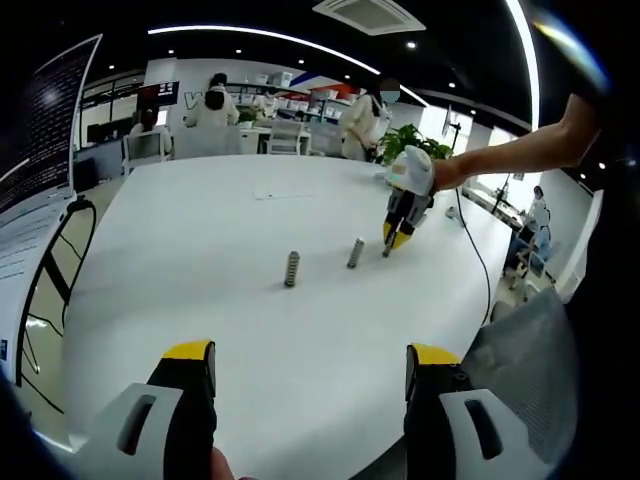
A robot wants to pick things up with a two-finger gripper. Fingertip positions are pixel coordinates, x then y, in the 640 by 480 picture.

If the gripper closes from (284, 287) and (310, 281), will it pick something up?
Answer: No

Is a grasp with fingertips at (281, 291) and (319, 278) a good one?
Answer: No

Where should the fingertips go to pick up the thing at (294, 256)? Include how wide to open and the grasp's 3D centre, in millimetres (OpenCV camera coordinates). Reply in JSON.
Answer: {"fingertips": [[272, 276], [308, 266]], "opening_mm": 59, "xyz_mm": [-34, 31, 296]}

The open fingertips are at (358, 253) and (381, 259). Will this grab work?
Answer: No

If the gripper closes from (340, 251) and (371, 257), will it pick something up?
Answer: Yes

